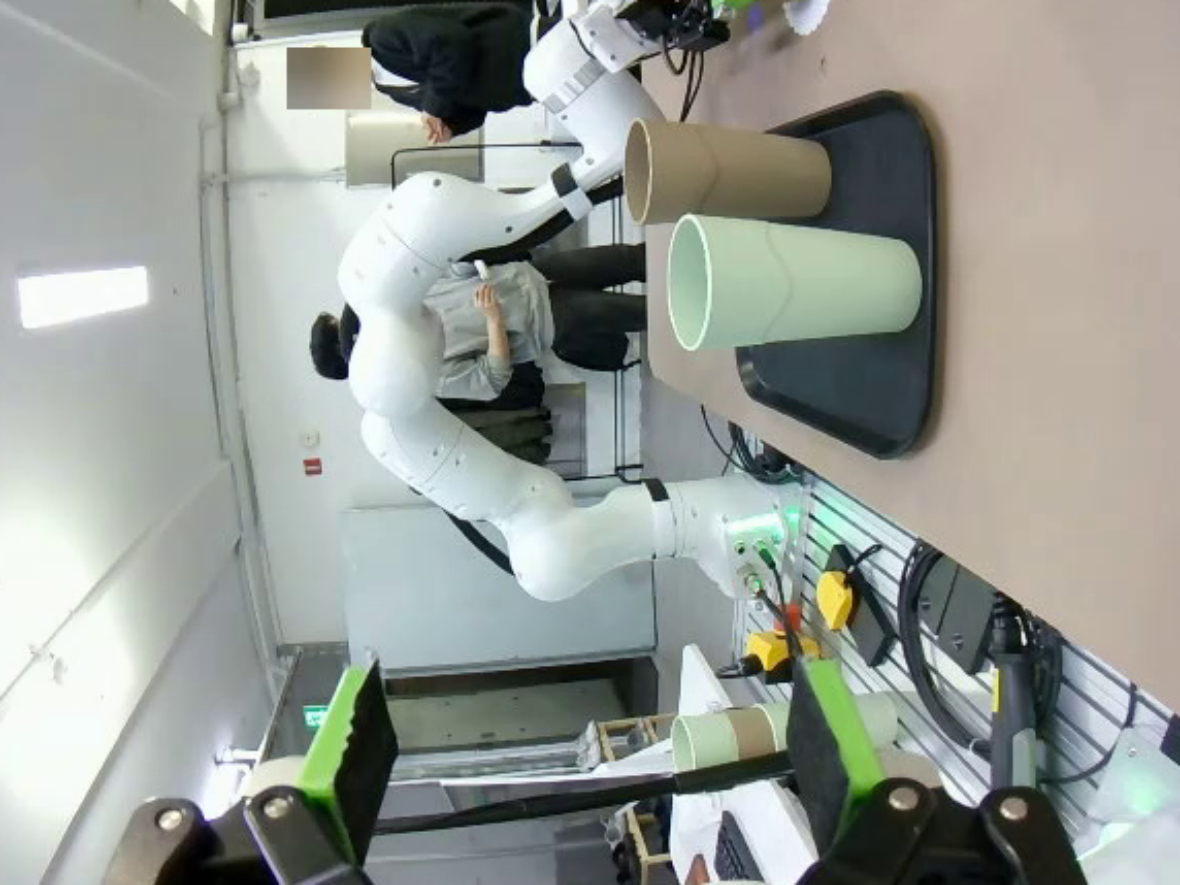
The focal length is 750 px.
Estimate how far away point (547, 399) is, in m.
4.645
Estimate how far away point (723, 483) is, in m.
1.051
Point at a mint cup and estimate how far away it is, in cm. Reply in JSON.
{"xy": [747, 281], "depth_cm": 42.7}
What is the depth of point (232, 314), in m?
4.487
